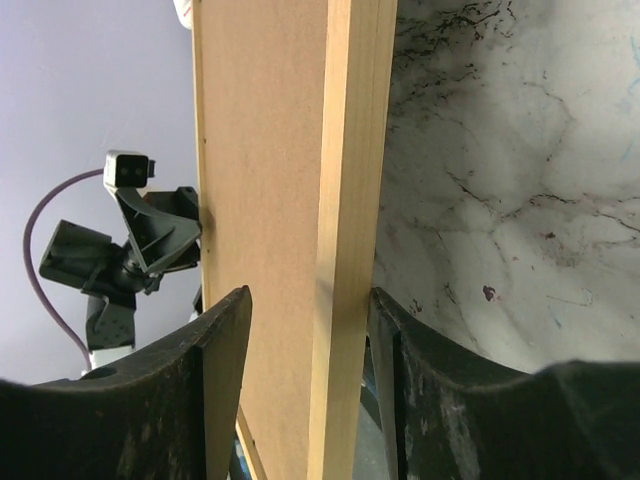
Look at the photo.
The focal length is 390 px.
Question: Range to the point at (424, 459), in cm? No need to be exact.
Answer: That's 7 cm.

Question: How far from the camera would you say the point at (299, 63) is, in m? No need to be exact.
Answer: I'd say 0.18 m.

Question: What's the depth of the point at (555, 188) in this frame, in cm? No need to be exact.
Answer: The camera is 14 cm from the point at (555, 188).

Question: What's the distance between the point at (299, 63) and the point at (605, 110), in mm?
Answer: ~126 mm

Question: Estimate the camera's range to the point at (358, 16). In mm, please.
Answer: The camera is 111 mm from the point at (358, 16).

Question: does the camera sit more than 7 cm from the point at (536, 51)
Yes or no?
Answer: Yes.

